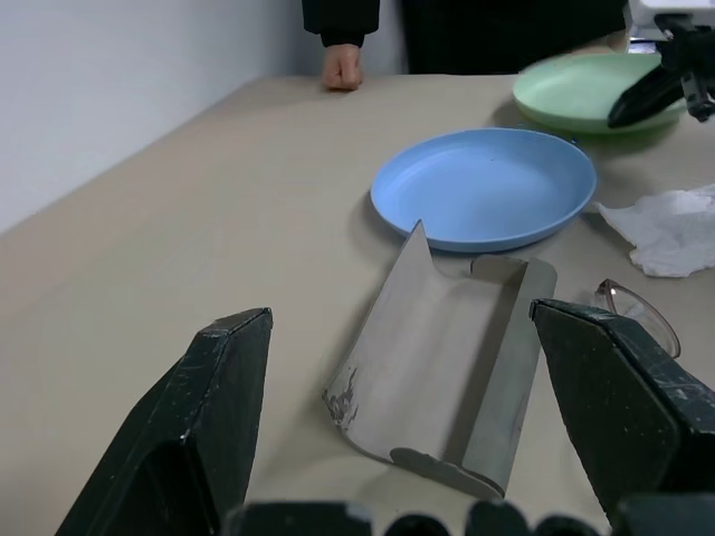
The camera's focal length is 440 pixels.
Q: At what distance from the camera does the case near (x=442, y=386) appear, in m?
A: 0.252 m, roughly.
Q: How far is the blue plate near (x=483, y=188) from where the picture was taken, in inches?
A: The camera is 15.7 in from the blue plate near (x=483, y=188).
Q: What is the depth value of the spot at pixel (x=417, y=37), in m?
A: It's roughly 0.880 m from the lens.
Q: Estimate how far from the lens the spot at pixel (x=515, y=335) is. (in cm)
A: Approximately 24.9 cm.
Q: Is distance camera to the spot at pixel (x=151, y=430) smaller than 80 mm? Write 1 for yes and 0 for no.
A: 1
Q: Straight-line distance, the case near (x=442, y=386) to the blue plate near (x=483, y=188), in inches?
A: About 8.4 in, straight-line.
